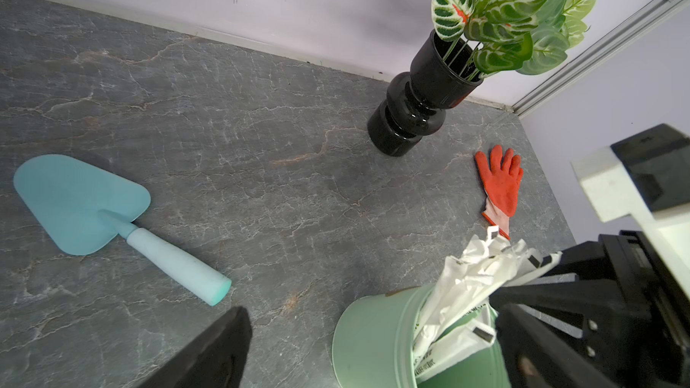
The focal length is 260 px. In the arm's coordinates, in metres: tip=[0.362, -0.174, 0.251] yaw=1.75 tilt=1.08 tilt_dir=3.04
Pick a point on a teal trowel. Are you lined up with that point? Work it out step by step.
Teal trowel: at (87, 204)
Where the gripper would land if lowered straight down: (267, 334)
Error right in the picture: about -0.185 m
Error up in the picture: about 0.097 m
Picture right, in the arm's axes = (cos(yaw), sin(yaw)) = (cos(1.75), sin(1.75)) = (-0.178, 0.984)
Picture up, in the arm's axes = (-sin(yaw), cos(yaw)) = (-0.984, -0.178)
Move = error right * picture right + error up * picture up = -0.185 * (-0.178, 0.984) + 0.097 * (-0.984, -0.178) = (-0.063, -0.199) m
Target = tip + move = (0.362, -0.174) + (-0.063, -0.199) = (0.299, -0.373) m
Length of the move = sqrt((-0.063)^2 + (-0.199)^2) = 0.209 m
Lined up (within 0.02 m)? 0.209 >= 0.02, so no
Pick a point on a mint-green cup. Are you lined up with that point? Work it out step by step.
Mint-green cup: at (374, 329)
Where the gripper would land if lowered straight down: (267, 334)
Error right in the picture: about 0.075 m
Error up in the picture: about 0.002 m
Picture right, in the arm's axes = (cos(yaw), sin(yaw)) = (cos(1.75), sin(1.75)) = (-0.178, 0.984)
Picture up, in the arm's axes = (-sin(yaw), cos(yaw)) = (-0.984, -0.178)
Move = error right * picture right + error up * picture up = 0.075 * (-0.178, 0.984) + 0.002 * (-0.984, -0.178) = (-0.015, 0.073) m
Target = tip + move = (0.362, -0.174) + (-0.015, 0.073) = (0.347, -0.101) m
Length of the move = sqrt((-0.015)^2 + 0.073^2) = 0.075 m
Lined up (within 0.02 m)? 0.075 >= 0.02, so no
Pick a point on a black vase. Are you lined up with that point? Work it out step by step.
Black vase: at (427, 90)
Where the gripper would land if lowered straight down: (267, 334)
Error right in the picture: about 0.127 m
Error up in the picture: about 0.257 m
Picture right, in the arm's axes = (cos(yaw), sin(yaw)) = (cos(1.75), sin(1.75)) = (-0.178, 0.984)
Picture up, in the arm's axes = (-sin(yaw), cos(yaw)) = (-0.984, -0.178)
Move = error right * picture right + error up * picture up = 0.127 * (-0.178, 0.984) + 0.257 * (-0.984, -0.178) = (-0.275, 0.079) m
Target = tip + move = (0.362, -0.174) + (-0.275, 0.079) = (0.087, -0.095) m
Length of the move = sqrt((-0.275)^2 + 0.079^2) = 0.286 m
Lined up (within 0.02 m)? 0.286 >= 0.02, so no
